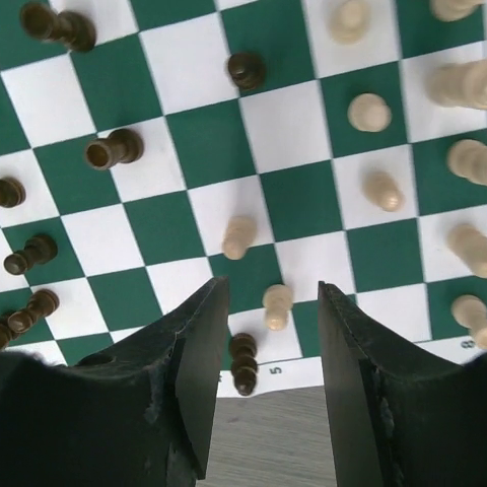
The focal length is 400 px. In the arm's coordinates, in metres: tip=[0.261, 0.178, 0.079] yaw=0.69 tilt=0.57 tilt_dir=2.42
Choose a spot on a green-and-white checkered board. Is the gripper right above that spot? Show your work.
Green-and-white checkered board: pixel (273, 154)
Spot straight below the gripper: (285, 240)
Error right in the image ≈ -0.006 m
Error up in the image ≈ 0.044 m
Image right, in the arm's axes = (cos(yaw), sin(yaw)) = (cos(0.69), sin(0.69)) = (0.771, 0.637)
Image up, in the arm's axes = (-sin(yaw), cos(yaw)) = (-0.637, 0.771)
Move = error right * image right + error up * image up = -0.006 * (0.771, 0.637) + 0.044 * (-0.637, 0.771) = (-0.033, 0.030) m
Target = tip + move = (0.261, 0.178) + (-0.033, 0.030) = (0.228, 0.208) m
Length of the move = sqrt((-0.033)^2 + 0.030^2) = 0.045 m
Lined up (within 0.02 m)? 0.045 >= 0.02, so no
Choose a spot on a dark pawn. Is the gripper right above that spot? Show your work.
Dark pawn: pixel (41, 249)
Spot straight below the gripper: (285, 240)
Error right in the image ≈ -0.130 m
Error up in the image ≈ -0.005 m
Image right, in the arm's axes = (cos(yaw), sin(yaw)) = (cos(0.69), sin(0.69)) = (0.771, 0.637)
Image up, in the arm's axes = (-sin(yaw), cos(yaw)) = (-0.637, 0.771)
Move = error right * image right + error up * image up = -0.130 * (0.771, 0.637) + (-0.005) * (-0.637, 0.771) = (-0.097, -0.087) m
Target = tip + move = (0.261, 0.178) + (-0.097, -0.087) = (0.164, 0.091) m
Length of the move = sqrt((-0.097)^2 + (-0.087)^2) = 0.130 m
Lined up (within 0.02 m)? 0.130 >= 0.02, so no
